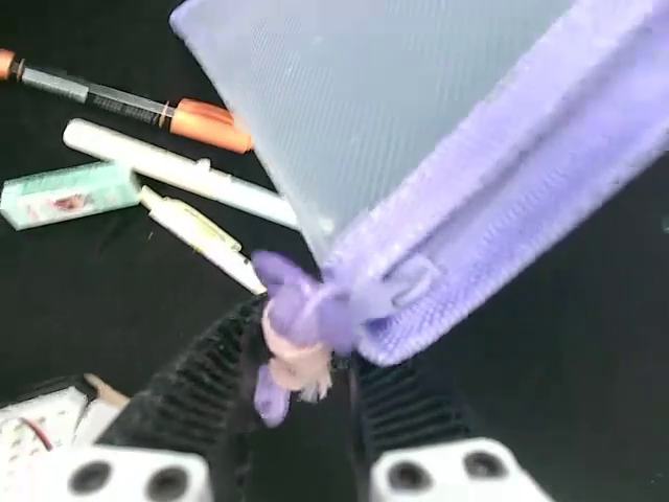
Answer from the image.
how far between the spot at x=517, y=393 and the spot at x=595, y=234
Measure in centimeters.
11.4
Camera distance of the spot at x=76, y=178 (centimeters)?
22.5
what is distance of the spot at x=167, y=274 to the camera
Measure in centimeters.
25.9
